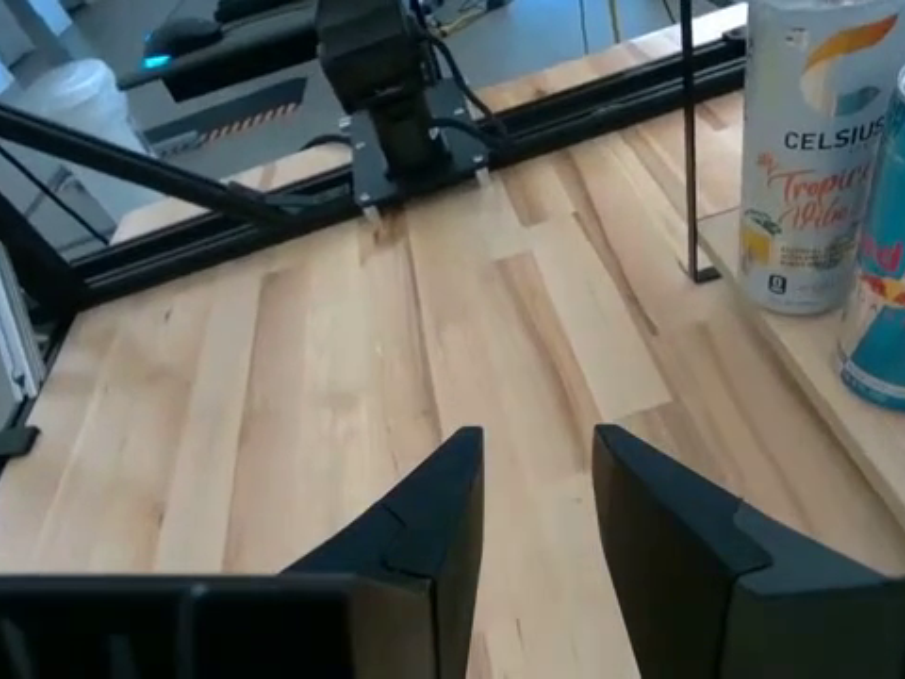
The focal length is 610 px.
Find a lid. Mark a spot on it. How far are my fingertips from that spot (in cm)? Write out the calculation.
Where the fingertips would meet: pixel (546, 448), depth ≈ 10.9 cm
Lid: pixel (80, 78), depth ≈ 218.1 cm
Ahead = object depth - fingertip depth = 218.1 - 10.9 = 207.2 cm
Right of the fingertips ≈ -148.3 cm
Down from the fingertips ≈ -97.9 cm
Straight-line distance = √(ahead² + right² + down²) = √(207.2² + (-148.3)² + (-97.9)²) = 273.0 cm
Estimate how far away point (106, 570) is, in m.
0.364
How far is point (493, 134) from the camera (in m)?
0.582
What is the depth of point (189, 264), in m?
0.575
